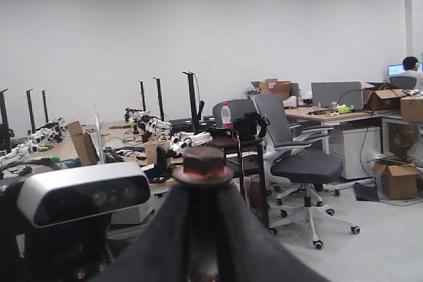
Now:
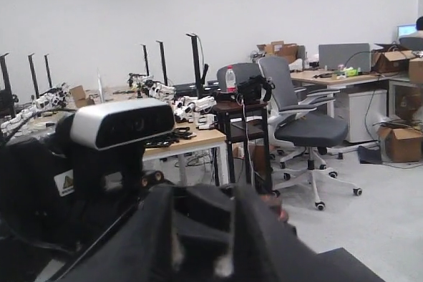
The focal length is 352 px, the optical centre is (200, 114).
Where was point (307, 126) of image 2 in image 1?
[302, 162]
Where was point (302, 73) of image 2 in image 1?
[296, 109]
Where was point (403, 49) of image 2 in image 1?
[393, 87]
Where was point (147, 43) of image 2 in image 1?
[144, 79]
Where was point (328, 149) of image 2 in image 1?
[325, 185]
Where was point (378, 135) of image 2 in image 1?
[373, 172]
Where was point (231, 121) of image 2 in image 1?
[227, 156]
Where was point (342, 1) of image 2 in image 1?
[333, 41]
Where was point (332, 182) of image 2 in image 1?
[329, 219]
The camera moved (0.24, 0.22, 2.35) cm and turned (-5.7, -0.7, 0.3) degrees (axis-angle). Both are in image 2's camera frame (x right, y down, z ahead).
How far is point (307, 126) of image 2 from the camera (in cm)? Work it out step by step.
In image 1: (302, 162)
Lens distortion: small
Without the rotation = (302, 162) rotated by (5.7, 0.7, -0.3) degrees = (306, 126)
Parallax in x = 306 - 307 = -1 px, too small to triangulate
Depth: about 278.2 cm
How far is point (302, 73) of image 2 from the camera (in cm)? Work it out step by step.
In image 1: (296, 109)
Lens distortion: small
Without the rotation = (296, 109) rotated by (5.7, 0.7, -0.3) degrees = (301, 73)
Parallax in x = 301 - 302 = -1 px, too small to triangulate
Depth: about 420.6 cm
